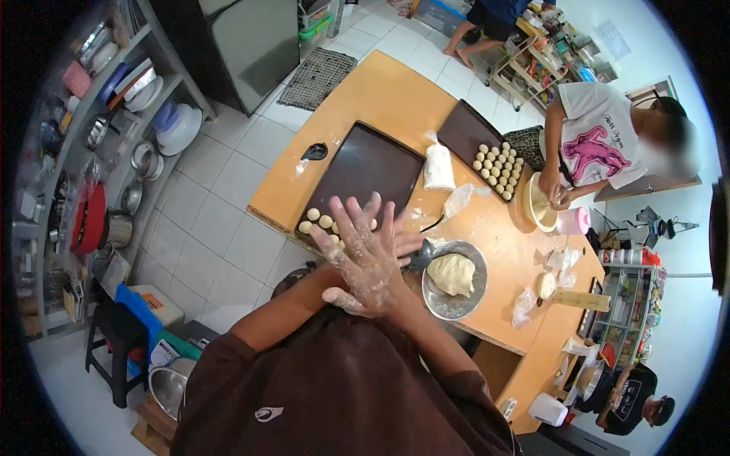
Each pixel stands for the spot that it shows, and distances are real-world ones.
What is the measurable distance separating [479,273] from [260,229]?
1.093 meters

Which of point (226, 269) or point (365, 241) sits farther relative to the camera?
point (226, 269)

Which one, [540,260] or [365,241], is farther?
[540,260]

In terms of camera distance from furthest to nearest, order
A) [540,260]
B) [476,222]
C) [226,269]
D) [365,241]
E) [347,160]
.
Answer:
1. [226,269]
2. [540,260]
3. [476,222]
4. [347,160]
5. [365,241]

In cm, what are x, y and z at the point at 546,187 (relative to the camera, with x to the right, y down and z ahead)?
(64.7, -18.2, 66.7)

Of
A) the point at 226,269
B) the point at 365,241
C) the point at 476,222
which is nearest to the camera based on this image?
the point at 365,241

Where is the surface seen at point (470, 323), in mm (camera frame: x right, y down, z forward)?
(356, 306, 735)

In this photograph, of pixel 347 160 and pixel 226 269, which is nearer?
pixel 347 160

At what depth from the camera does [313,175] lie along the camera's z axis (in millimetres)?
605

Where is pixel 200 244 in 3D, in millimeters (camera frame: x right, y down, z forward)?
(-1035, 48, 1150)

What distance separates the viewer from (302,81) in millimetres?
1313

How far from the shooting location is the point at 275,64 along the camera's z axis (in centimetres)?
122.1

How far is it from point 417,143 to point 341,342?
602 millimetres

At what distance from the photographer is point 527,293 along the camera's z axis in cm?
72.0

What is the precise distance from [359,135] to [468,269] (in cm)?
49.4

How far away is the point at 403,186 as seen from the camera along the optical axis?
2.198 feet

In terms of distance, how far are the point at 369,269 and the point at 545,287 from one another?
2.905ft

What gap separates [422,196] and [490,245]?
0.977 ft

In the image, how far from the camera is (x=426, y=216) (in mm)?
677

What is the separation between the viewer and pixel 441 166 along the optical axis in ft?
2.141

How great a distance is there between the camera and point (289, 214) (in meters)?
0.580

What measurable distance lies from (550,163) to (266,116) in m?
1.542

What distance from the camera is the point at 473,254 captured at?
2.088 ft
